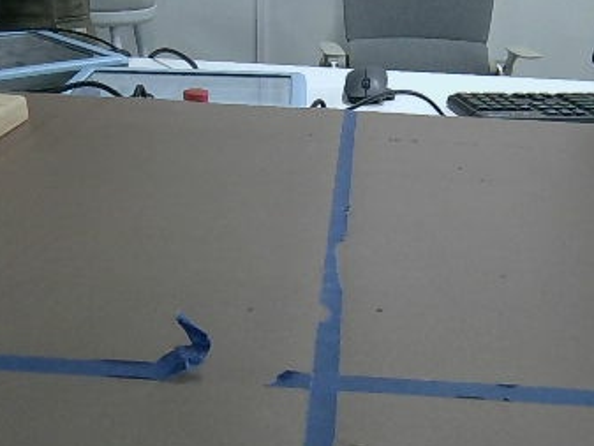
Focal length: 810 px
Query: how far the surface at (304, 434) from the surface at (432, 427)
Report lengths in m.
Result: 0.044 metres
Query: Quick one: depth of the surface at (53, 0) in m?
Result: 1.685 metres
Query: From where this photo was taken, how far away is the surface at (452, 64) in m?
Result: 2.308 metres
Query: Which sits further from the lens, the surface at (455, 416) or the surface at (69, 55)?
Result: The surface at (69, 55)
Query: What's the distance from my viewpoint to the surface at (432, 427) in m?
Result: 0.273 metres
